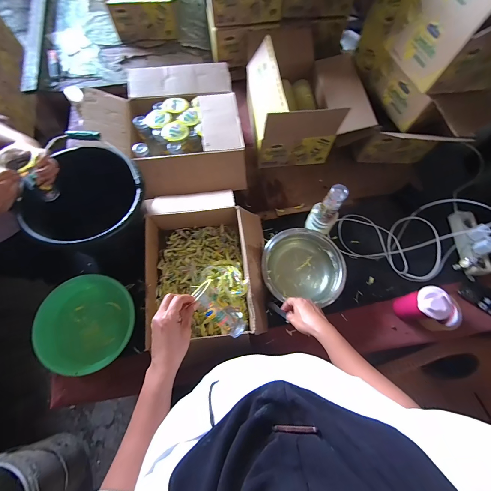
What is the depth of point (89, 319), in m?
0.64
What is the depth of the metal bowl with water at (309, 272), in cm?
76.3
